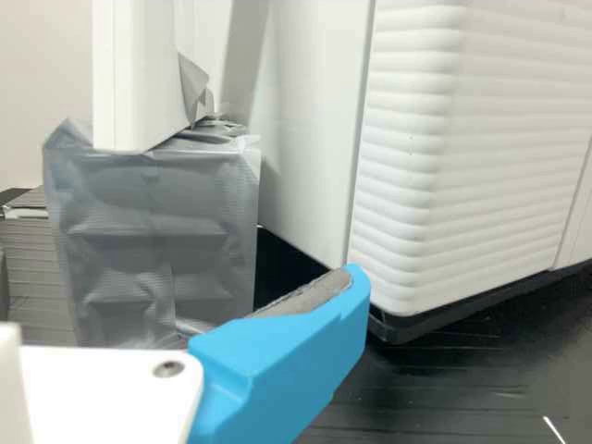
Estimate the distance between the camera and pixel (489, 292). Give it in centimeters.
Answer:
Pixel (489, 292) sits about 23.2 centimeters away.
need distance pixel (400, 258) to pixel (452, 380)
Give it in centimeters.
Answer:
About 7.7 centimeters.
Along the viewing direction, how far away is pixel (400, 258), in centimeters?
Answer:
Looks like 18.3 centimeters.
How far is pixel (452, 380) from me, looking through this camera, in centimeters?
Answer:
20.8 centimeters, roughly.
How far into the scene is pixel (525, 131), counting from the camera, in centimeters?
Answer:
Its depth is about 18.5 centimeters.
Let me know the depth of pixel (350, 222). Give it in centimeters.
Answer:
That's 20.5 centimeters.
From where this photo was taken, how far away is pixel (537, 171), in centimeters?
Answer:
About 20.0 centimeters.
Give the depth of pixel (97, 63) relative to the camera. Give it in centimeters.
Answer:
Close to 15.8 centimeters.
